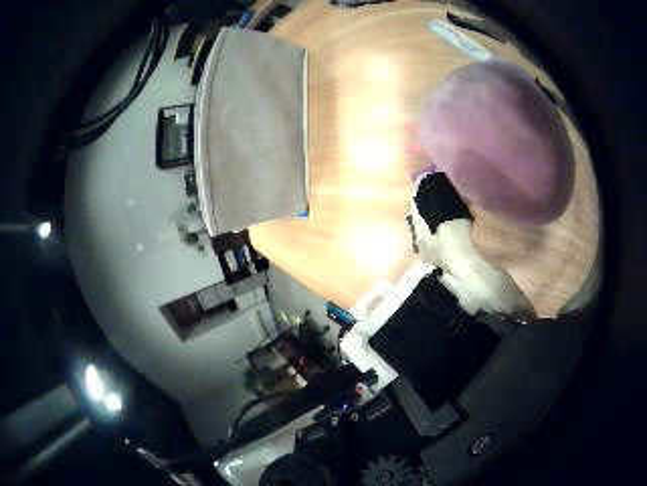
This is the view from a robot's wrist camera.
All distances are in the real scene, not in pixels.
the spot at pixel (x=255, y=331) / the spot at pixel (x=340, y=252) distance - 391 cm
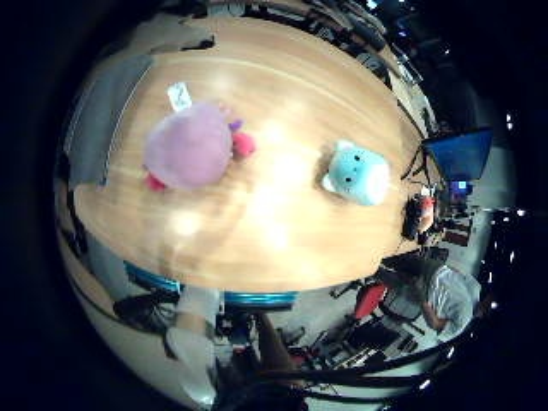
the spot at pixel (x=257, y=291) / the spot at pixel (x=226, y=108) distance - 37 cm
